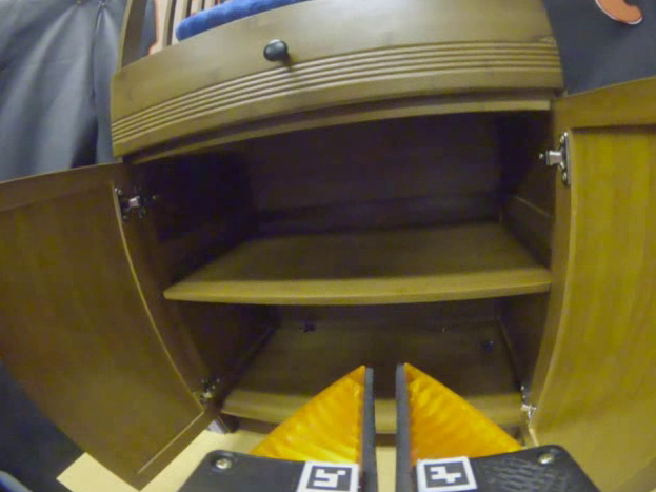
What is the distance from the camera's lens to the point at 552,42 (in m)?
0.21

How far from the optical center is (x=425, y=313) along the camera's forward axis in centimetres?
73.8

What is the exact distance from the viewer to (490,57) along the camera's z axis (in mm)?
234

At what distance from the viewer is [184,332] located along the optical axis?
19.65 inches

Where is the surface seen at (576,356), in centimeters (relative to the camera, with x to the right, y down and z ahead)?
(24.6, 13.4, 25.7)

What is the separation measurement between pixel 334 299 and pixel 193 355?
0.992 ft

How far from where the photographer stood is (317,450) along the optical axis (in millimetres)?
86

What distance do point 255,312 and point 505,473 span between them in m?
0.72

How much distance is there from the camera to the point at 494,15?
22.0 cm

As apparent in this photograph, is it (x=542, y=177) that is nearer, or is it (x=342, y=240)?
(x=542, y=177)

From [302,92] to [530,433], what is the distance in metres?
0.59

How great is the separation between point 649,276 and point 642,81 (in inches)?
5.70

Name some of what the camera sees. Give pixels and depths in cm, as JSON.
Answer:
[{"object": "shoe cabinet", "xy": [344, 65], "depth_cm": 27.1}, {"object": "shelves", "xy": [365, 271], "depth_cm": 43.7}]

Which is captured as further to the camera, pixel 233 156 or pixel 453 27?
pixel 233 156

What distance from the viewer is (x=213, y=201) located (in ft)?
1.96

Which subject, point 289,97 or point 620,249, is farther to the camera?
point 289,97

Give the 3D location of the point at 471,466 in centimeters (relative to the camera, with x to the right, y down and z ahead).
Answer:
(3.3, 6.5, 6.3)

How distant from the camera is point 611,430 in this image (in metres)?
0.17
